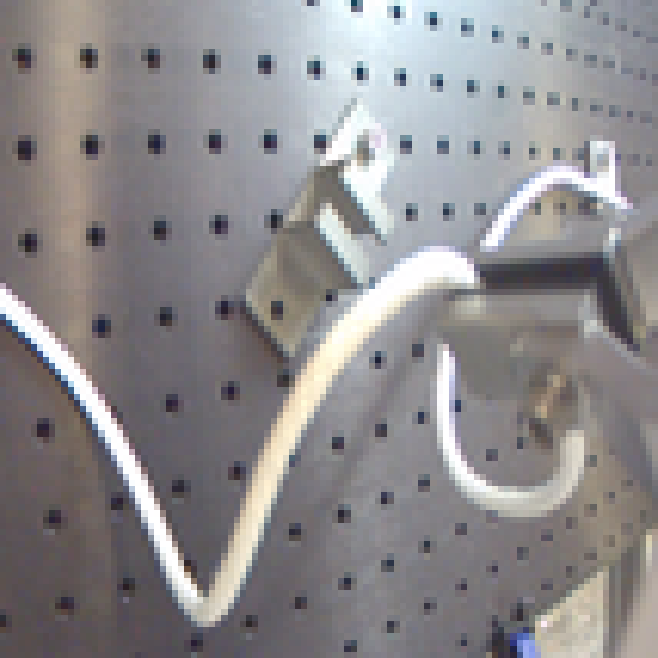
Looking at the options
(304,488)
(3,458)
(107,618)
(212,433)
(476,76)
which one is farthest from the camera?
(476,76)

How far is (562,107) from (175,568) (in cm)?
29.7

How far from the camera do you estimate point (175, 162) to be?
0.231 meters

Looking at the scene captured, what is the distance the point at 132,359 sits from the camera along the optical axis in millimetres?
223

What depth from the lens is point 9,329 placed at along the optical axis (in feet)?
0.648

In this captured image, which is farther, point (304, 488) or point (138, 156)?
point (304, 488)

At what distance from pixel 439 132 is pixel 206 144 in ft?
0.404

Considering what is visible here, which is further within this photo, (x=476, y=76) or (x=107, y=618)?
(x=476, y=76)

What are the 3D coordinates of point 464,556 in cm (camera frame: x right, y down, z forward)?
(7.0, 8.9, 32.2)

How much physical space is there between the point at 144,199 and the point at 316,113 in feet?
0.266

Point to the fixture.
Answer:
[316,212]

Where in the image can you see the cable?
(304, 415)

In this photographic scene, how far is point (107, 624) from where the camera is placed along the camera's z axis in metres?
0.218

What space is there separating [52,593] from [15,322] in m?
0.072

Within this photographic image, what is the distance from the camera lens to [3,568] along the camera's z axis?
0.196 metres

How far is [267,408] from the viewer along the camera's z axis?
10.06 inches

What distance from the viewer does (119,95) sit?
0.218 meters

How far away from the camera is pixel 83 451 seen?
0.213 m

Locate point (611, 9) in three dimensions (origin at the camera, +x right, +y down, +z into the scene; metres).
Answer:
(0.199, -0.169, 0.405)
